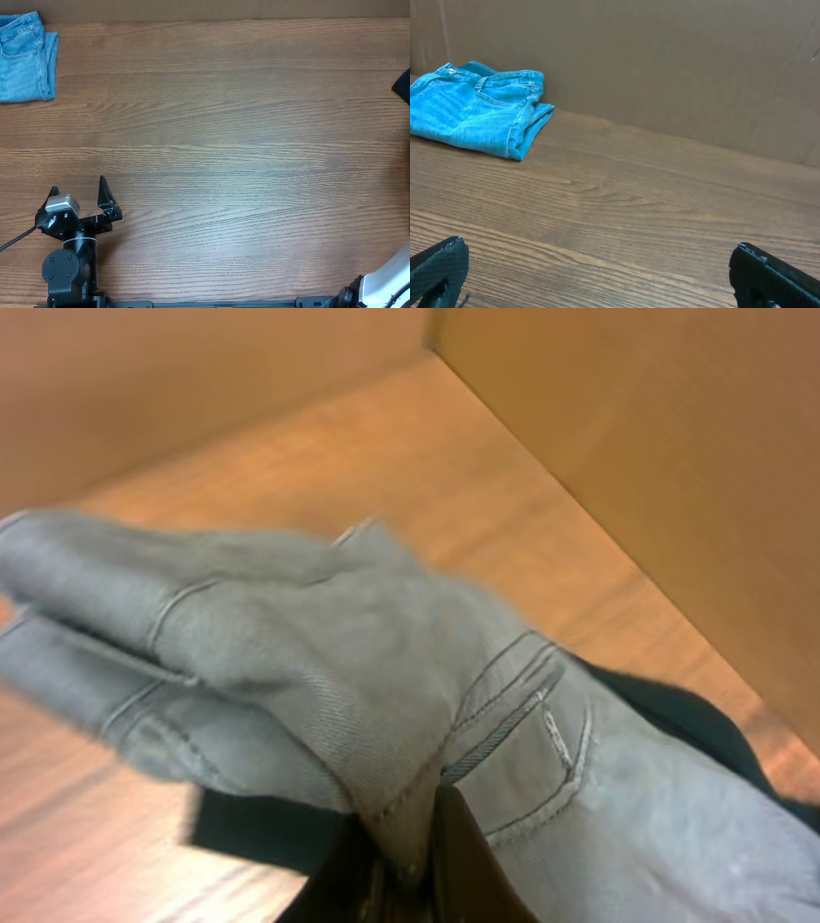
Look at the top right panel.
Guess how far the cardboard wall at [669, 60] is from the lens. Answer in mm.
547 mm

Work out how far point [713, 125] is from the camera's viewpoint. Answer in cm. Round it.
60 cm

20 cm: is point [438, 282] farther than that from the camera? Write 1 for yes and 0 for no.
0

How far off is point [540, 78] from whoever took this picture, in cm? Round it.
56 cm

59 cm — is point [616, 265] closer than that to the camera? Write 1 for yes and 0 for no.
1

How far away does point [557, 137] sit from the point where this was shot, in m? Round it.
0.51 m

